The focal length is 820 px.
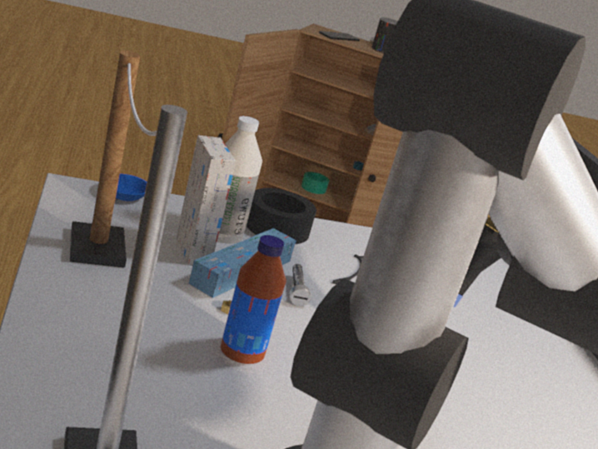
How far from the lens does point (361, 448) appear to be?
28.15 inches

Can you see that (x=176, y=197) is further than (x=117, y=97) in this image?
Yes

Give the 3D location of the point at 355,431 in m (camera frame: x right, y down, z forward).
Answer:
(0.049, 0.180, 0.711)

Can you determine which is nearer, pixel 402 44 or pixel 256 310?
pixel 402 44

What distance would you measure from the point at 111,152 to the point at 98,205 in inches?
3.17

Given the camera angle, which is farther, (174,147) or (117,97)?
(117,97)

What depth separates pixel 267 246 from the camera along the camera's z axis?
0.954m

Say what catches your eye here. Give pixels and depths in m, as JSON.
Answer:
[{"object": "bottle", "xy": [241, 181], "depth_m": 1.238}, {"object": "box", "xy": [228, 261], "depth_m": 1.146}, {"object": "bolt", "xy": [299, 291], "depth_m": 1.151}]

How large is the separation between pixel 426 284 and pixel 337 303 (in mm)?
92

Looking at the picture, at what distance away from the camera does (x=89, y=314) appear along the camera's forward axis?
39.98 inches

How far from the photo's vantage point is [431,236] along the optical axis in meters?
0.629

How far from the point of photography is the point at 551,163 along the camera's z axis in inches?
24.32

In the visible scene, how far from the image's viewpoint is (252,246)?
1.209 metres

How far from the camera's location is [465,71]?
0.568 m

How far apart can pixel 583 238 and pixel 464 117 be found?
0.525 feet

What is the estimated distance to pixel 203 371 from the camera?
0.970 metres

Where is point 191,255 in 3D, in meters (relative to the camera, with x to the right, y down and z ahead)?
(-0.155, 0.044, 1.183)

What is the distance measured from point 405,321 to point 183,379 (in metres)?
0.373
